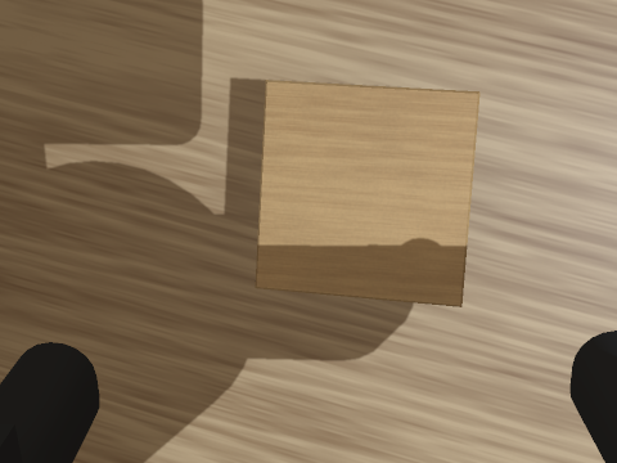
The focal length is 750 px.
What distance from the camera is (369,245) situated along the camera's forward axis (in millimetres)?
186

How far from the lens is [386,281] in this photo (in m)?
0.187

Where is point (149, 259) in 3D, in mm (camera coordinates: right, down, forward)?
(-53, 9, 254)

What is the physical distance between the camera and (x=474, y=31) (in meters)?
0.226

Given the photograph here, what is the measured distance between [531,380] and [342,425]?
0.206 feet

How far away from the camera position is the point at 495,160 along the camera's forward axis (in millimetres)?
229

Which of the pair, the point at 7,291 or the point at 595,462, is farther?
the point at 7,291

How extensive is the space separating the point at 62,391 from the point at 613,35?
188 millimetres

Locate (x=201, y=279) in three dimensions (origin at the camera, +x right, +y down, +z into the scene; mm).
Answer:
(-35, 16, 251)

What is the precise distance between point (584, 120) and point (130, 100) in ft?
0.470

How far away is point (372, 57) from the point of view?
23.3 cm

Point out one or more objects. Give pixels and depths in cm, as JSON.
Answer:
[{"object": "cube", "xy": [366, 190], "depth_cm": 18.5}]

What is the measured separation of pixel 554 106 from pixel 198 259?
12.3 centimetres

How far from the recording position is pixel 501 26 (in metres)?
0.225

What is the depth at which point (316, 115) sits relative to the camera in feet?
0.608

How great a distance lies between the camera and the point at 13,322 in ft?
0.871
